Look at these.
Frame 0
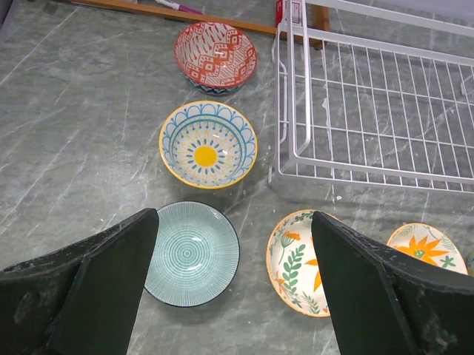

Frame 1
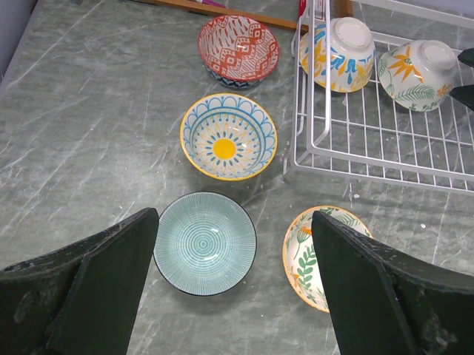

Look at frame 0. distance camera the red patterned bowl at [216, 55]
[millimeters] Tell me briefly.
456 mm, roughly.
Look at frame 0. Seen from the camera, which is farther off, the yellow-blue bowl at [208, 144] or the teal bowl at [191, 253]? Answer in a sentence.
The yellow-blue bowl is more distant.
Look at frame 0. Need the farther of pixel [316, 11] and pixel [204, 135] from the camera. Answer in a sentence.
That would be pixel [316, 11].
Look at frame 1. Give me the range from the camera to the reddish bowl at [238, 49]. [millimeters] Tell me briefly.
Close to 458 mm.
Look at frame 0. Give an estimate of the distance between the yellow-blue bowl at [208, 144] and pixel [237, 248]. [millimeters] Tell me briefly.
approx 158 mm
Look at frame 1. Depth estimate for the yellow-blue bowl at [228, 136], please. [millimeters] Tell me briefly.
Around 414 mm.
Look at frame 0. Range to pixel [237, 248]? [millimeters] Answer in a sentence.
I'd estimate 324 mm.
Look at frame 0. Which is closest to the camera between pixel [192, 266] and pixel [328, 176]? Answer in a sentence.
Pixel [192, 266] is nearer.
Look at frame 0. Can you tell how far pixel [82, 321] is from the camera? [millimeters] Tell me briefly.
78 mm from the camera.
